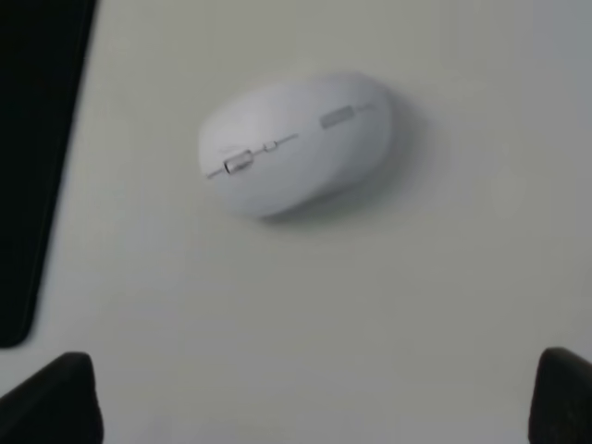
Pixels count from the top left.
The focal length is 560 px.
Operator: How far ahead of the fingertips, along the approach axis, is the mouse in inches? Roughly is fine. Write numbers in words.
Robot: seven inches
